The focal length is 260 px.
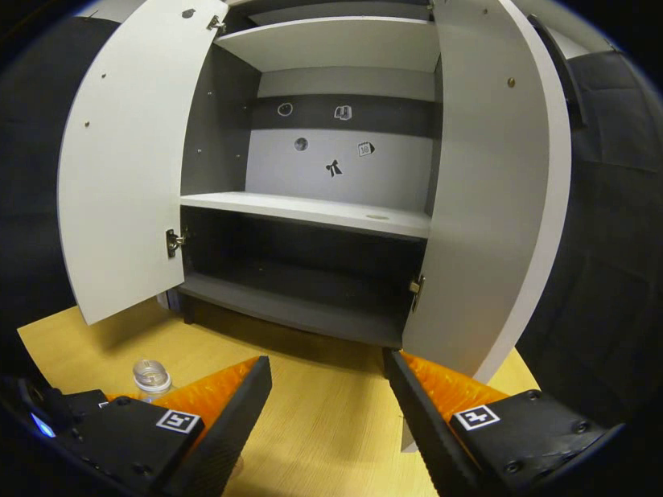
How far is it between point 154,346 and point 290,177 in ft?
1.901

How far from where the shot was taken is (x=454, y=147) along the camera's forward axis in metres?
0.255

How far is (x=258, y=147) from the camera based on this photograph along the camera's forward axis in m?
0.628

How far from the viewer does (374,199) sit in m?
0.596

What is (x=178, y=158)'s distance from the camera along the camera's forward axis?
40.4cm

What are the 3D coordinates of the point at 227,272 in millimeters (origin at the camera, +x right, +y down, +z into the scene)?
(-252, 66, 587)

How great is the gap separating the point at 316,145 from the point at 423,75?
1.192 ft

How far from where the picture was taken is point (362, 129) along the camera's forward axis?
1.837ft

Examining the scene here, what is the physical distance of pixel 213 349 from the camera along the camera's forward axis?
48.9cm

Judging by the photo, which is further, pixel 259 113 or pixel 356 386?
pixel 259 113

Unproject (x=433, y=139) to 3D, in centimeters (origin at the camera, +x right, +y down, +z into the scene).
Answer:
(23.6, -28.3, 51.2)

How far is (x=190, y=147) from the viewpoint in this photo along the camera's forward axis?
0.431 meters

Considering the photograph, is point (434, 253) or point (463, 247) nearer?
point (463, 247)

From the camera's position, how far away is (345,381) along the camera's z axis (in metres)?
0.442

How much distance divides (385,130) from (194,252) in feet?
1.800

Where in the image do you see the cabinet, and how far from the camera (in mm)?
(324,215), 377 mm

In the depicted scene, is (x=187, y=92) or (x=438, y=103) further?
(x=438, y=103)

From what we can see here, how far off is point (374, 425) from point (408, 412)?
34.1 cm
